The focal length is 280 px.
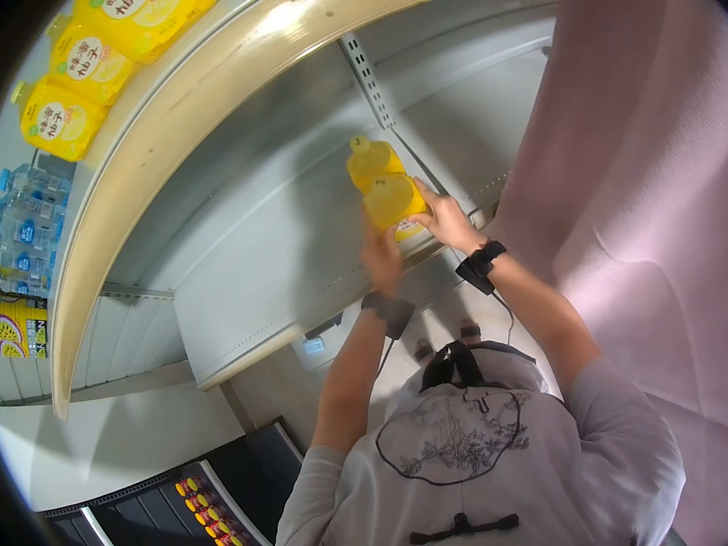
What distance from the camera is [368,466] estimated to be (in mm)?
216

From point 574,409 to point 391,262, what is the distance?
34.1 cm

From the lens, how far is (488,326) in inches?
47.05

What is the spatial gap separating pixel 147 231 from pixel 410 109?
0.727 m

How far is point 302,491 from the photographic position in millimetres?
211

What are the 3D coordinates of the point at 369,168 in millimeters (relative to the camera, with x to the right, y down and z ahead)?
(7, -180, 461)

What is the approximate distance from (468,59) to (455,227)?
502 millimetres

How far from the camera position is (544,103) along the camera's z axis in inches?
7.57

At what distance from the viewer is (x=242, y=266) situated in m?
0.706

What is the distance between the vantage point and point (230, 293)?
726mm

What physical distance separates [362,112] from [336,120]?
0.063m

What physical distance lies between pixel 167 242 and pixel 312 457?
0.654m

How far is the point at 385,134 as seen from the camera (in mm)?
645

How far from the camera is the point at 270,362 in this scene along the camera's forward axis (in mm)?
1606

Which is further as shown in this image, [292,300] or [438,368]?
[292,300]

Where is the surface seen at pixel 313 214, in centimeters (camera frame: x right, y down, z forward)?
(-11.8, -13.5, 63.5)

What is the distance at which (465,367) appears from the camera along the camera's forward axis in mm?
413

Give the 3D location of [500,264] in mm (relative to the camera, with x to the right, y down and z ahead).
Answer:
(188, -13, 354)

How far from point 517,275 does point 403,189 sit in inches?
8.68
